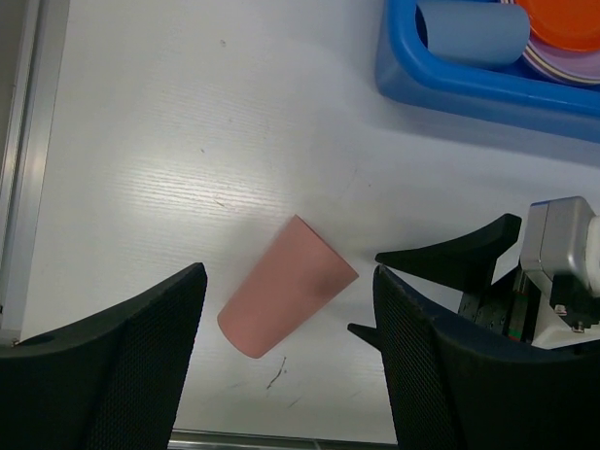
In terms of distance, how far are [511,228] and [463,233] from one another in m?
0.21

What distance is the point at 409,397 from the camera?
0.09m

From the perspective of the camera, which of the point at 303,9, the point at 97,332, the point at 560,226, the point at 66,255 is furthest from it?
the point at 303,9

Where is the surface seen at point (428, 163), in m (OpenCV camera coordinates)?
(0.147, -0.070, 0.435)

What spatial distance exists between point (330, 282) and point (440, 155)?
0.678ft

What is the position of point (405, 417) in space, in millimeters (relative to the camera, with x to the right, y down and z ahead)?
(27, 50, 98)

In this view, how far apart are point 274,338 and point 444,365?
0.31 m

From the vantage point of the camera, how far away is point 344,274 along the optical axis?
13.69 inches

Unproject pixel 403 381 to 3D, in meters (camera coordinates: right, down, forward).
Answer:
(0.027, 0.041, 0.100)

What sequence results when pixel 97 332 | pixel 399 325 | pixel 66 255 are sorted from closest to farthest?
pixel 97 332 → pixel 399 325 → pixel 66 255

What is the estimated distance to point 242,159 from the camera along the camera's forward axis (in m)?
0.41

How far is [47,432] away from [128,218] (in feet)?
1.18

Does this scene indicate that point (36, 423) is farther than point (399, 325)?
No

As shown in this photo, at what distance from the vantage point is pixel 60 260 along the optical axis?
1.258ft

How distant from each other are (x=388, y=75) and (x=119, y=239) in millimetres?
318

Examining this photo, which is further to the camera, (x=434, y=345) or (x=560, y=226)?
(x=560, y=226)

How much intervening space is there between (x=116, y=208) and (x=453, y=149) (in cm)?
37.5

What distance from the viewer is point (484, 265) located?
0.28m

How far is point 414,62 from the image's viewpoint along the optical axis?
28.0 cm

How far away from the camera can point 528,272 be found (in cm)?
18.1

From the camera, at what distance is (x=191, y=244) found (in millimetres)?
400

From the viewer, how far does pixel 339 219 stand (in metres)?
0.42

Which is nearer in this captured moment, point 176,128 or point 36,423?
point 36,423
